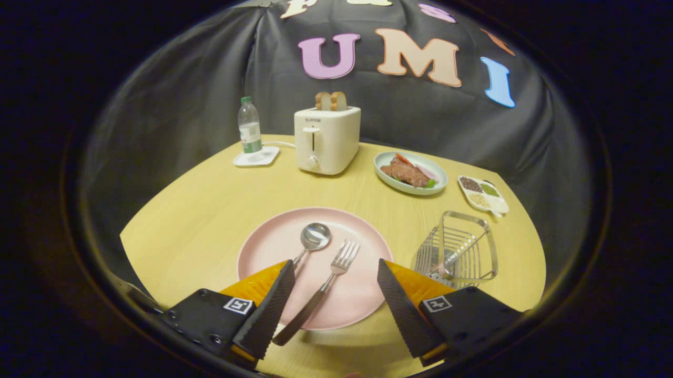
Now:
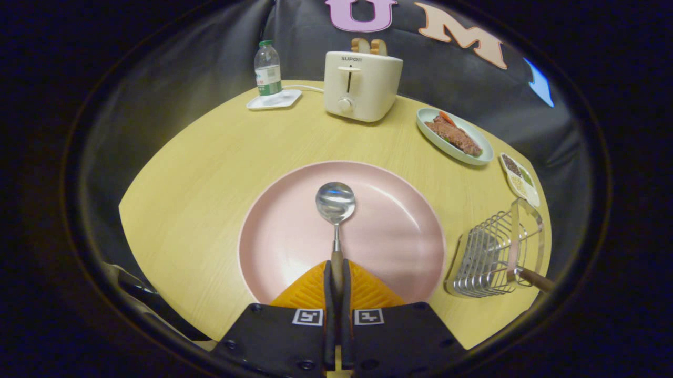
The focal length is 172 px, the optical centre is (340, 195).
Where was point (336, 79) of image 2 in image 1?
[303, 139]
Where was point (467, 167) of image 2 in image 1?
[421, 197]
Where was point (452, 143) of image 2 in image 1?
[403, 180]
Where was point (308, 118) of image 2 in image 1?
[285, 174]
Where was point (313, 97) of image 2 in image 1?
[289, 153]
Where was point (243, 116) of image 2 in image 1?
[230, 172]
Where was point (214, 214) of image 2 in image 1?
[216, 251]
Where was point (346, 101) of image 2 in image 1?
[312, 159]
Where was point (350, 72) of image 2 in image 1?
[313, 133]
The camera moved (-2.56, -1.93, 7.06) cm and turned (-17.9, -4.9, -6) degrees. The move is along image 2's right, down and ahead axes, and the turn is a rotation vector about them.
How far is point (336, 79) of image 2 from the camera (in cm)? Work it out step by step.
Match in image 1: (303, 139)
Lens distortion: too large to triangulate
Depth ≈ 24.1 cm
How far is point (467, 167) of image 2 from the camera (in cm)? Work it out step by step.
Match in image 1: (421, 197)
Lens distortion: too large to triangulate
Depth ≈ 26.0 cm
